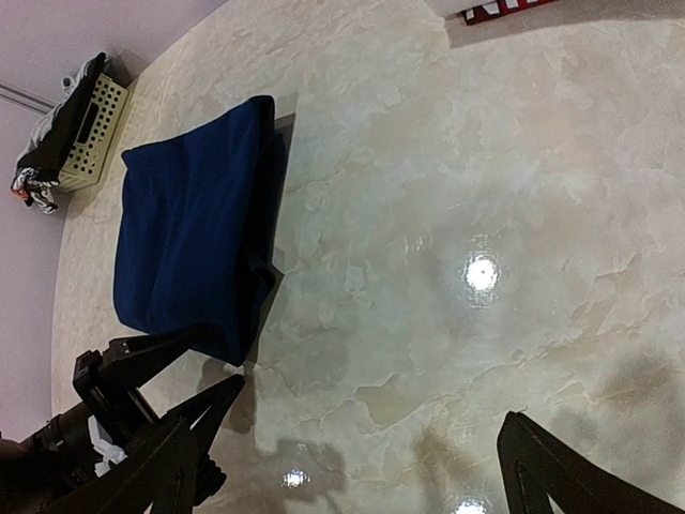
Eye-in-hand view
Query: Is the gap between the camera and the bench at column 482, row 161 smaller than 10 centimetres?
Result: Nope
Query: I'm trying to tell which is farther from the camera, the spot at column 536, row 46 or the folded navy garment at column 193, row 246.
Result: The folded navy garment at column 193, row 246
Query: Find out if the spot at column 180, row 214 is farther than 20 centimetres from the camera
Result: Yep
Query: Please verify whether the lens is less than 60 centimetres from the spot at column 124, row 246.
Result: Yep
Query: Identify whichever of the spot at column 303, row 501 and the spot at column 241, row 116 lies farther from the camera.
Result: The spot at column 241, row 116
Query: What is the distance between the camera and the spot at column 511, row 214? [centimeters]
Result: 18.4 centimetres
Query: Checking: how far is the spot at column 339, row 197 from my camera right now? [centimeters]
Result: 24.8 centimetres
